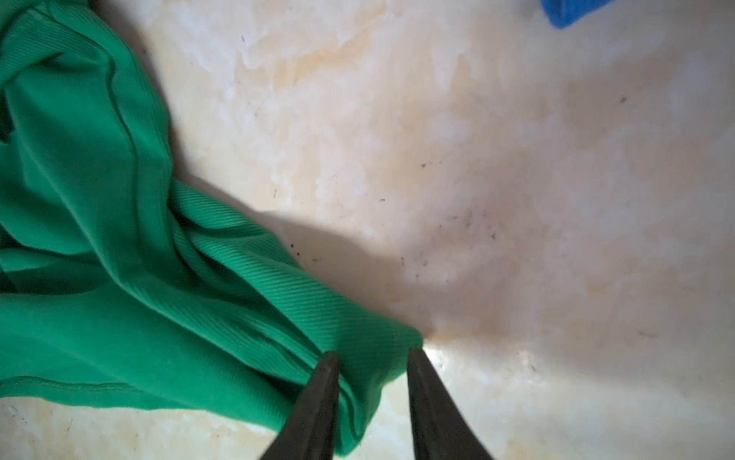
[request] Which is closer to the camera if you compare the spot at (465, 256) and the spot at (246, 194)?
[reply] That's the spot at (465, 256).
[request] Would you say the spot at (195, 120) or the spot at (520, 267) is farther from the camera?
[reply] The spot at (195, 120) is the more distant one.
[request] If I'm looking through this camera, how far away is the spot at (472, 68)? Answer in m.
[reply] Roughly 0.102 m.
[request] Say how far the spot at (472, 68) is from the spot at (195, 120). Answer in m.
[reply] About 0.145 m.
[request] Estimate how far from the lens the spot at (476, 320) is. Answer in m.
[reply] 0.111 m, roughly.
